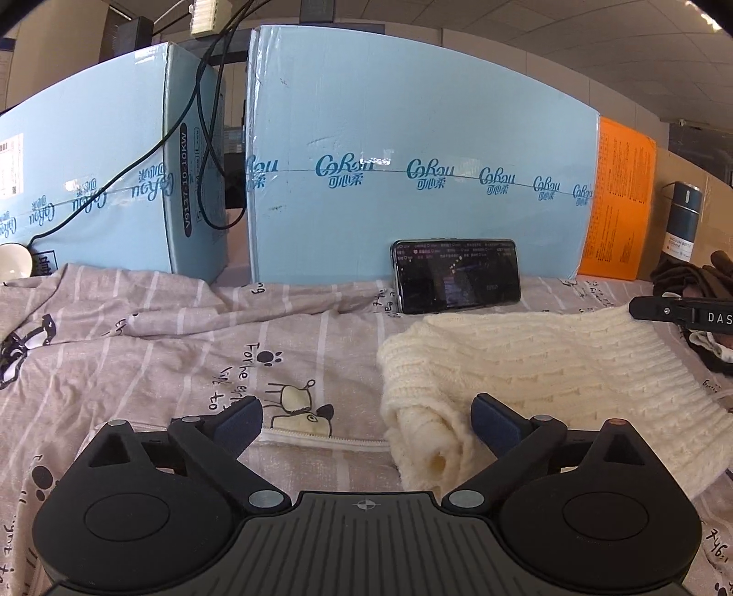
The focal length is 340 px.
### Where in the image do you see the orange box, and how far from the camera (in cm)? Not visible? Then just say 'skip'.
(616, 202), 45.8cm

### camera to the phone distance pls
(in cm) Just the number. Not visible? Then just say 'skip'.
34.8

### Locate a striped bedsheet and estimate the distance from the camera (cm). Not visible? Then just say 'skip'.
(161, 358), 22.3cm

